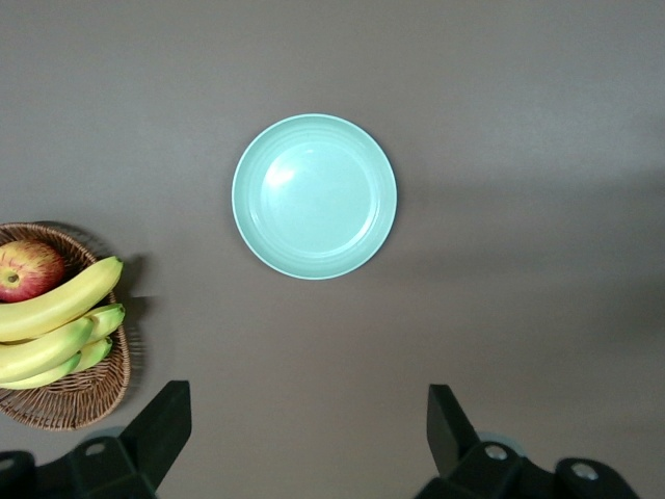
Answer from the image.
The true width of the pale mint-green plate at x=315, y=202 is 7.8 inches.
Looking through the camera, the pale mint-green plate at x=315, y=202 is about 19.9 inches away.
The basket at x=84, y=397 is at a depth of 21.5 inches.
